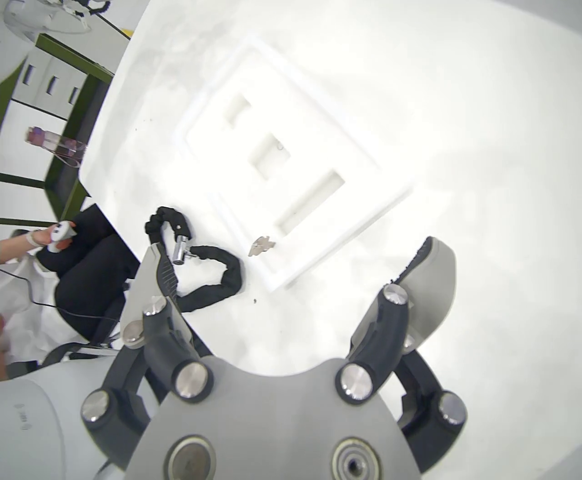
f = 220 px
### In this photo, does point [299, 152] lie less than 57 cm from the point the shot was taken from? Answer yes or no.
Yes

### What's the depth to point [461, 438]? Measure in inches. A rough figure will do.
It's 8 in away.

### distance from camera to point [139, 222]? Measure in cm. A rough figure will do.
Roughly 45 cm.

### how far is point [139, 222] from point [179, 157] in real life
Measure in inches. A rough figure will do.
I'd say 7 in.

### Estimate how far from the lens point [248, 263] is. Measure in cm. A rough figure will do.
Somewhere near 34 cm.

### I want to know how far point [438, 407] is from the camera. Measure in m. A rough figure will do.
Estimated at 0.06 m.

